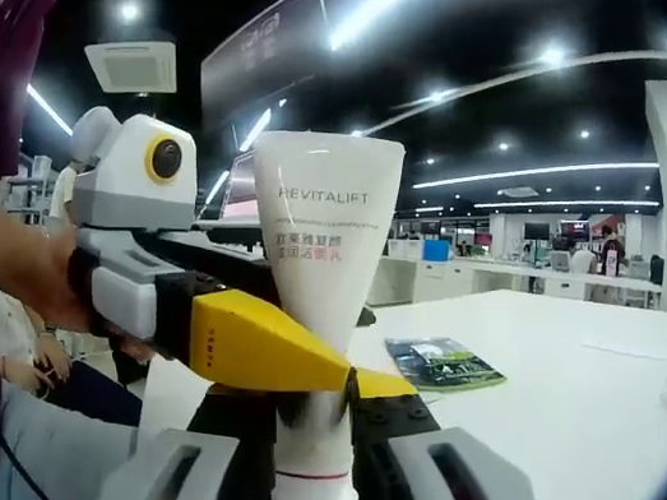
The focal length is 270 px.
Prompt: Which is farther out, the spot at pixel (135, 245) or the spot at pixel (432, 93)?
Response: the spot at pixel (432, 93)

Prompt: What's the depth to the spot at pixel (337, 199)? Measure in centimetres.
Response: 8.5 centimetres

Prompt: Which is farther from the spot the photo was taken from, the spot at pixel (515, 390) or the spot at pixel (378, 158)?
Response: the spot at pixel (515, 390)

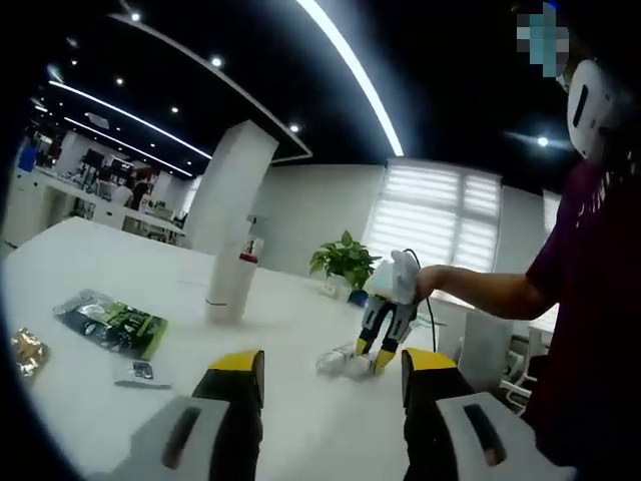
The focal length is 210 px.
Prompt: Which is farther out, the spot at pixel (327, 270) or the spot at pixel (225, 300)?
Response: the spot at pixel (327, 270)

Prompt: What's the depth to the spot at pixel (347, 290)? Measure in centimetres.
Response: 111.2 centimetres

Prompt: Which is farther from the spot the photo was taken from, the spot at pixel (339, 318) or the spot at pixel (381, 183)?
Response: the spot at pixel (381, 183)

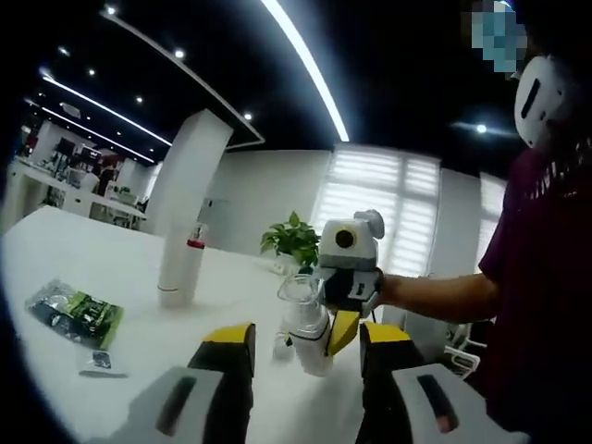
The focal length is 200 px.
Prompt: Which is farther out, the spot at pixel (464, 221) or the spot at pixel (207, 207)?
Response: the spot at pixel (207, 207)

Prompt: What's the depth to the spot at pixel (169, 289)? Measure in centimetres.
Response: 26.7 centimetres

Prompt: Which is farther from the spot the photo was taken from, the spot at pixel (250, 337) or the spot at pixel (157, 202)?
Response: the spot at pixel (157, 202)

